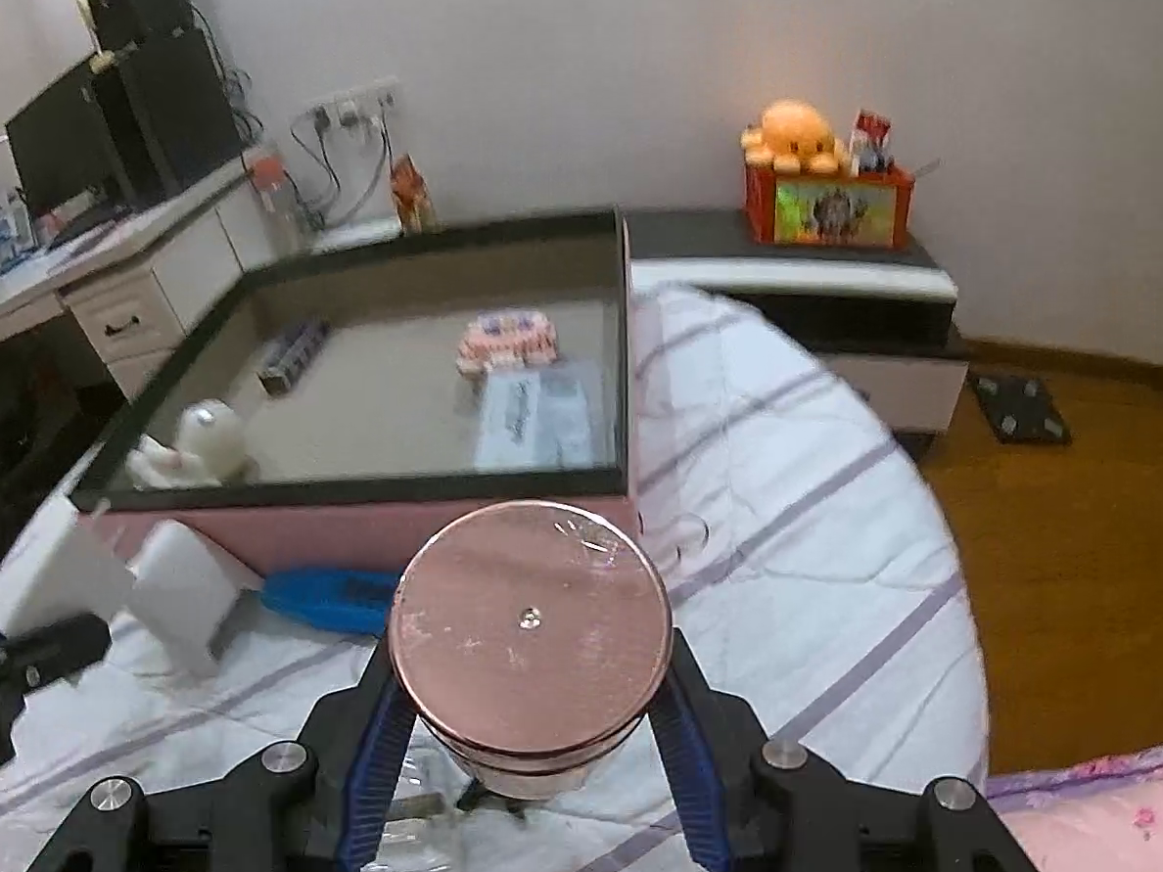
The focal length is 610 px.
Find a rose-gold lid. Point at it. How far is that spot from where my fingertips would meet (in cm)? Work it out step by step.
Where the fingertips would meet: pixel (533, 659), depth ≈ 12.9 cm
Rose-gold lid: pixel (532, 619), depth ≈ 9.6 cm
Ahead = object depth − fingertip depth = 9.6 − 12.9 = -3.3 cm
Right of the fingertips ≈ -0.1 cm
Down from the fingertips ≈ -1.6 cm
Distance = √(ahead² + right² + down²) = √((-3.3)² + (-0.1)² + (-1.6)²) = 3.7 cm
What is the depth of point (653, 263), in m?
1.040
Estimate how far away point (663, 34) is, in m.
0.941
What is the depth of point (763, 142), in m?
0.942
